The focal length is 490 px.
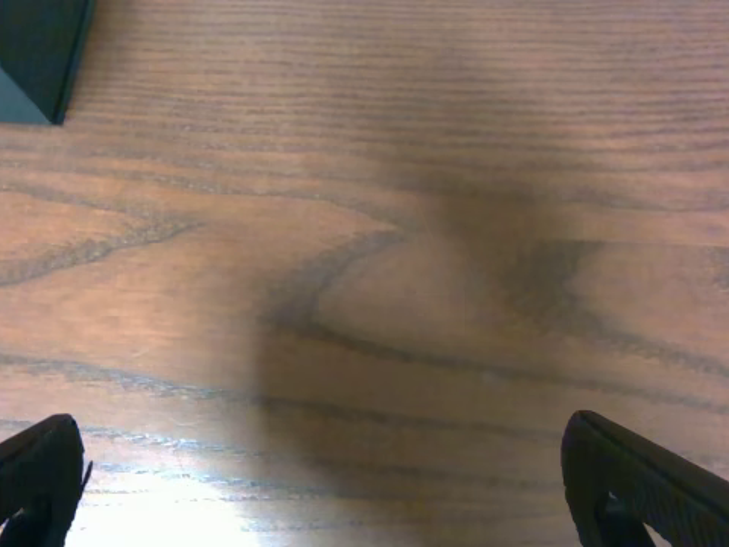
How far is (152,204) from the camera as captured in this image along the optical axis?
0.623 feet

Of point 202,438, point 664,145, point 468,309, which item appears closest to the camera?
point 202,438

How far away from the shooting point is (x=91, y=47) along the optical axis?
0.207m

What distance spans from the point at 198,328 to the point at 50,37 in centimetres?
13.2

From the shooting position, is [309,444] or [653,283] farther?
[653,283]

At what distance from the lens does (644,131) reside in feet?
0.721

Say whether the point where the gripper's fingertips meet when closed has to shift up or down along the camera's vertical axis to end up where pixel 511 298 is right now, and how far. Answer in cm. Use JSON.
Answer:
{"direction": "up", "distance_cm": 2.5}

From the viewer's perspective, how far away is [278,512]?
16.5cm

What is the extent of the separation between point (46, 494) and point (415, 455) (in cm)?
12.2

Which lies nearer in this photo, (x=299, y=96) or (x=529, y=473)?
(x=529, y=473)

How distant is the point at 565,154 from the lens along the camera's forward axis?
8.39 inches

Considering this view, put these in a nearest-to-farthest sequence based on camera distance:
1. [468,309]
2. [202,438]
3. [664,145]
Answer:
[202,438] < [468,309] < [664,145]

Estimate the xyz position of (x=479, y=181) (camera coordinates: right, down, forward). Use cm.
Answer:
(4.6, -3.7, 20.6)

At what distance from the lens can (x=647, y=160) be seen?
0.216 metres

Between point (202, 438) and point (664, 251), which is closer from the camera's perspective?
point (202, 438)

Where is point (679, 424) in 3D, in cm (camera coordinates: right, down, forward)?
(11.1, 5.4, 18.6)

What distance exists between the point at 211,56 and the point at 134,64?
0.112 feet

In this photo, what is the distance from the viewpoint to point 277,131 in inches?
8.03

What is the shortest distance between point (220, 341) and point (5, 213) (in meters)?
0.103

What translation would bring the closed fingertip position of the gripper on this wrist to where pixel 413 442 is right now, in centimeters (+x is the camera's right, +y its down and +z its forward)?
(2.7, 2.5, 8.1)

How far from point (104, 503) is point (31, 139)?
148 millimetres

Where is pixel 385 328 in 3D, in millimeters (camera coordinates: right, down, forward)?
(7, 21, 186)

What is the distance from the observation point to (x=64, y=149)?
0.632ft

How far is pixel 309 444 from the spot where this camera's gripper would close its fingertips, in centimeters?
8.2

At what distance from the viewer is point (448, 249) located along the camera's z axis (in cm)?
19.7

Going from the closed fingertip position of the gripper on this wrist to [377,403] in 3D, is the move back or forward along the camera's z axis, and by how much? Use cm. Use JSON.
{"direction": "forward", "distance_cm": 8.4}

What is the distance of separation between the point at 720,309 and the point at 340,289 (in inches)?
5.68
